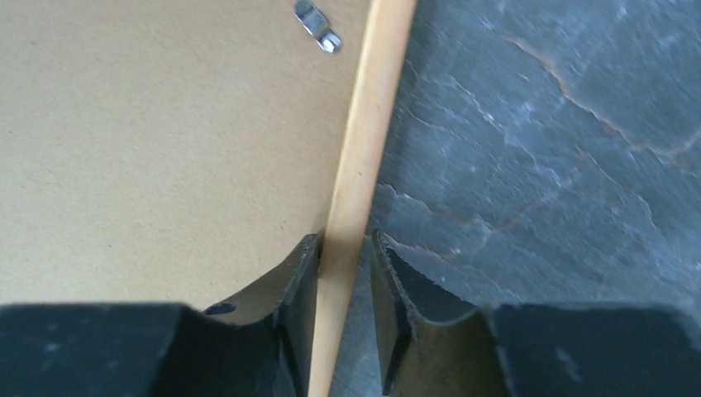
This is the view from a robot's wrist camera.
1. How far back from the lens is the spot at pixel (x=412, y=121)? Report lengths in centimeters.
14.8
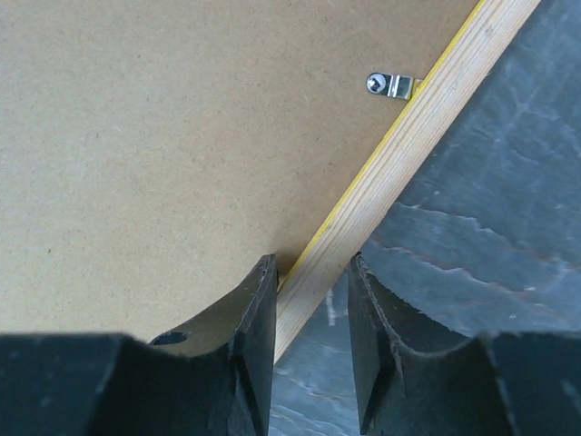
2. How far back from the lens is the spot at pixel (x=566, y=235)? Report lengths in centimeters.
15.3
